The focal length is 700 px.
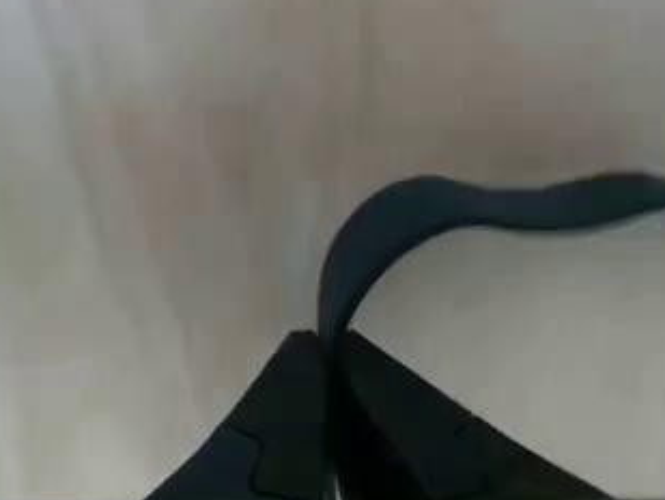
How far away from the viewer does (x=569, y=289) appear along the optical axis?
0.120 metres

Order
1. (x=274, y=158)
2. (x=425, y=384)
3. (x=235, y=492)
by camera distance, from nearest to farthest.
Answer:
(x=235, y=492)
(x=425, y=384)
(x=274, y=158)

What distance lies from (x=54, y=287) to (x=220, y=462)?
6.1cm

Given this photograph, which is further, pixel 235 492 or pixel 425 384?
pixel 425 384

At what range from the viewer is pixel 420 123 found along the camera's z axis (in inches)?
4.20

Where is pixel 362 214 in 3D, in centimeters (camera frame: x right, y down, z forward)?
(0.4, -0.6, 11.1)

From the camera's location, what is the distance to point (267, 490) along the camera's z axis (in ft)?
0.197

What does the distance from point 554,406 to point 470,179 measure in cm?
4.6

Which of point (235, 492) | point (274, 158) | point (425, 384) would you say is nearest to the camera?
point (235, 492)

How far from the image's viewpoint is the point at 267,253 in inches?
4.43

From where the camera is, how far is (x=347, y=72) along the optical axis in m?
0.103

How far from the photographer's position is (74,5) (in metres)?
0.095

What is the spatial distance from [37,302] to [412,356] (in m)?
0.064

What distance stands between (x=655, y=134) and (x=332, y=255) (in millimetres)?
52

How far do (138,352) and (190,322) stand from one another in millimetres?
11

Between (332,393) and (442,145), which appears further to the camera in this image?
(442,145)

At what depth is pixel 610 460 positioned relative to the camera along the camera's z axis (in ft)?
0.439

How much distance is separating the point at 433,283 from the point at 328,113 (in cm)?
3.3

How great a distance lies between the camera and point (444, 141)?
0.108m

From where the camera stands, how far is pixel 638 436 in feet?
0.434

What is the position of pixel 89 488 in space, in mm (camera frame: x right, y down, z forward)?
(-46, 45, 127)

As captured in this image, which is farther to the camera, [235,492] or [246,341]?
[246,341]

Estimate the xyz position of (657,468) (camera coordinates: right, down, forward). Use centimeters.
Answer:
(5.9, 4.0, 13.5)
